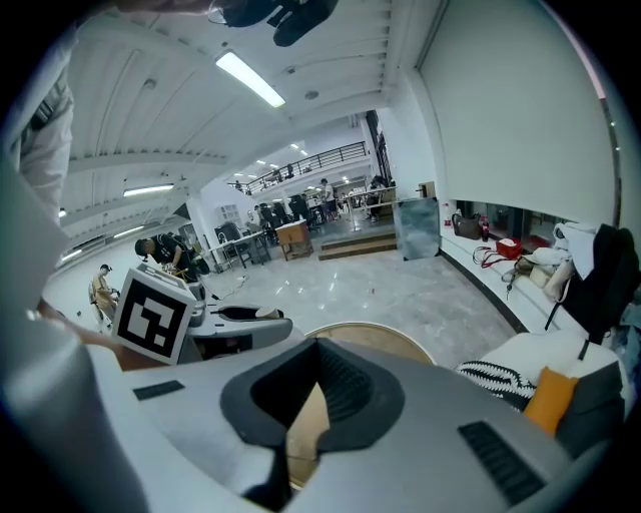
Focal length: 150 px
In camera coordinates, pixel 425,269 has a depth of 1.59 m.
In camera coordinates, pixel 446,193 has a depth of 1.45 m.
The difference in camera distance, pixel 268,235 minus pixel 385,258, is 1.76 m.
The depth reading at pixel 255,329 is 0.15 m.
